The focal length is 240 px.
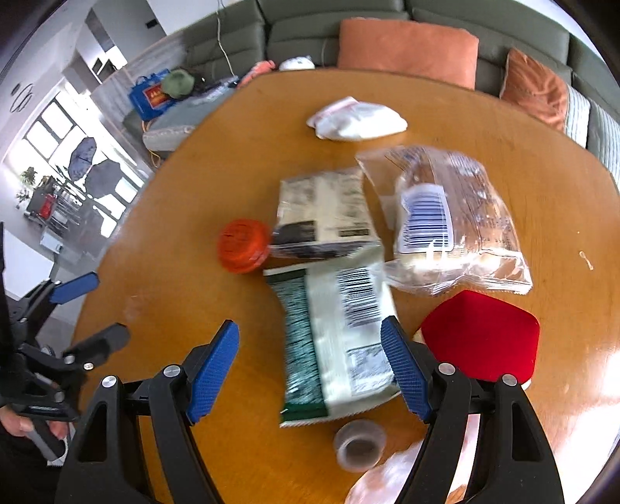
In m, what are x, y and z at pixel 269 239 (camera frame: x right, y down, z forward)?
(-0.029, -0.015, 0.164)

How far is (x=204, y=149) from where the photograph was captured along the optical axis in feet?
0.927

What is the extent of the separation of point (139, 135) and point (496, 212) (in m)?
1.950

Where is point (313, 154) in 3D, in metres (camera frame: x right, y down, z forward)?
(0.003, -0.109, 0.224)

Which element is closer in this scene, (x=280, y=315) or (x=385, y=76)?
(x=280, y=315)

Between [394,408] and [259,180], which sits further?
[259,180]

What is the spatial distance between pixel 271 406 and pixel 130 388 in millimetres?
100

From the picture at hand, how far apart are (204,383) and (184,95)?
174.5 cm

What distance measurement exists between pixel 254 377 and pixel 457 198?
0.169 m

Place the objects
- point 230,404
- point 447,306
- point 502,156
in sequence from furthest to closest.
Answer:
point 502,156 > point 230,404 > point 447,306

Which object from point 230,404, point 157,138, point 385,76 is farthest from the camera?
point 157,138

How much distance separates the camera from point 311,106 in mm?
268

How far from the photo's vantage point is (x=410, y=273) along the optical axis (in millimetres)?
115

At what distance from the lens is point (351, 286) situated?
130mm

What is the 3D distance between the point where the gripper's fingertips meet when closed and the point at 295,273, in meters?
0.034

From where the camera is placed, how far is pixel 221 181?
240 mm

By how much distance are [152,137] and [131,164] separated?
0.672m

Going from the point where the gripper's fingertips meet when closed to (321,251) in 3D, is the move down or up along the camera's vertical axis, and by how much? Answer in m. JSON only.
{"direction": "up", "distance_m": 0.043}

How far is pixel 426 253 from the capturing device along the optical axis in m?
0.106

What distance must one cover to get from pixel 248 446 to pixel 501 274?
0.644 feet

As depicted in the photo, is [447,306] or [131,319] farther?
[131,319]

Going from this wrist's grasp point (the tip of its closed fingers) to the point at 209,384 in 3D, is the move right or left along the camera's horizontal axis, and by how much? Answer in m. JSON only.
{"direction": "left", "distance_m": 0.040}

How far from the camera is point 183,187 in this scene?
257mm

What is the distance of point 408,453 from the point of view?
0.340ft

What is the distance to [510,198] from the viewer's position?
0.511 ft

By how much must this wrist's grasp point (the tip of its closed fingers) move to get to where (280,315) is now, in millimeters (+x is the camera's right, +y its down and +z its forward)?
(-22, 1, 35)

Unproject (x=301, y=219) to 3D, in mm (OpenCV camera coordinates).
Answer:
(-7, -30, 169)
